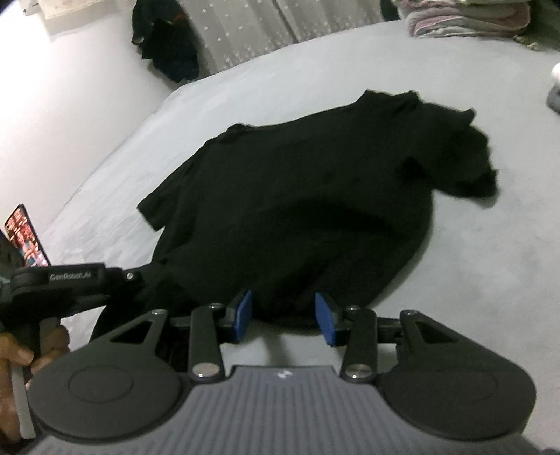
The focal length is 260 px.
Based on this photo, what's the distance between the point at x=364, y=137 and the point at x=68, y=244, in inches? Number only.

27.4

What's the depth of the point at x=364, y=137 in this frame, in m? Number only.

0.264

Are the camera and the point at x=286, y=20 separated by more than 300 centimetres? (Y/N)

N

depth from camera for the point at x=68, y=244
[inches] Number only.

19.7

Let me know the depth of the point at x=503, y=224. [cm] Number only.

13.8

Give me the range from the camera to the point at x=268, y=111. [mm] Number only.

456

